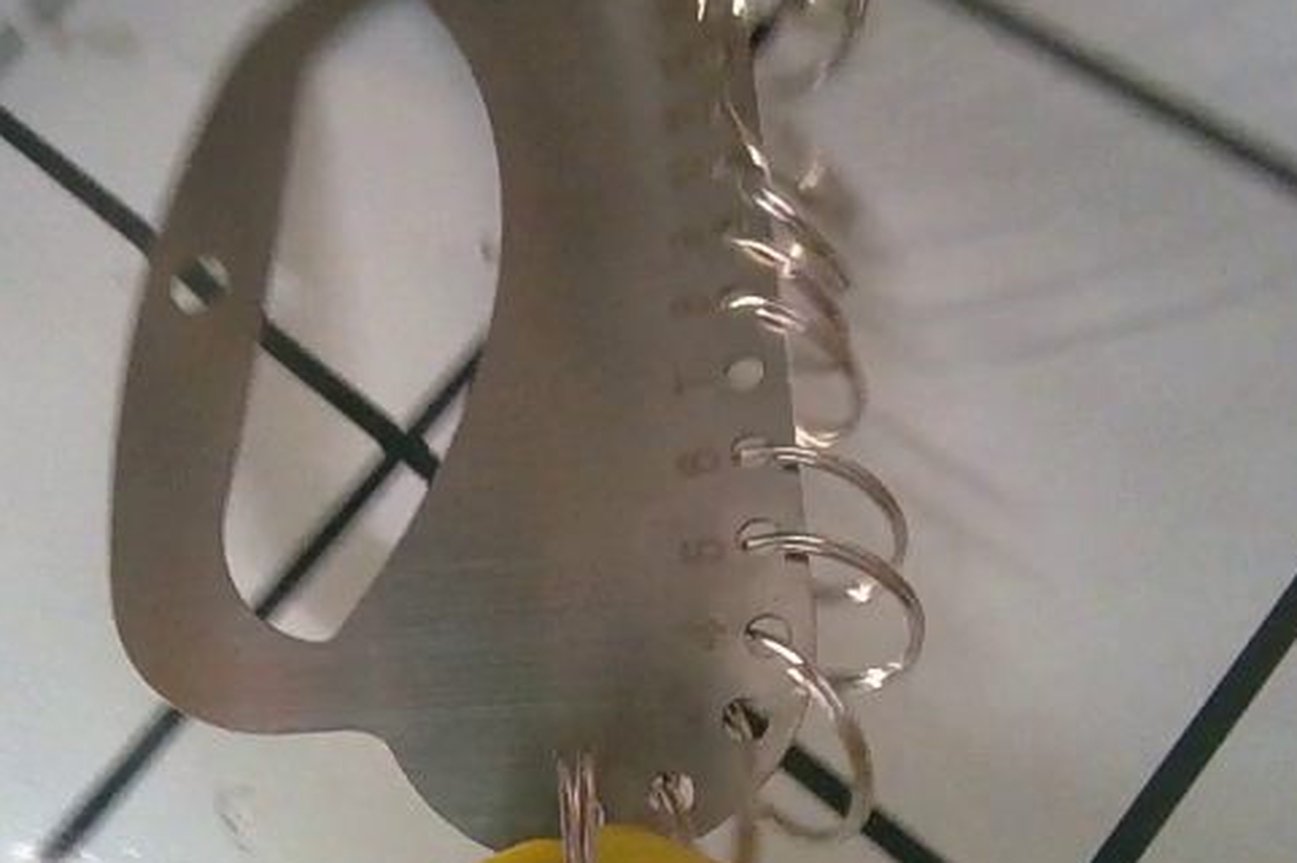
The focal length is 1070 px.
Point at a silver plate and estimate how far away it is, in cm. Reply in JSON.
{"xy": [562, 605], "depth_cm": 13.2}
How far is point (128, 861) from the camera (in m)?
0.14
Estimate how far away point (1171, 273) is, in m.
0.14
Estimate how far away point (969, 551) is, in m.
0.13
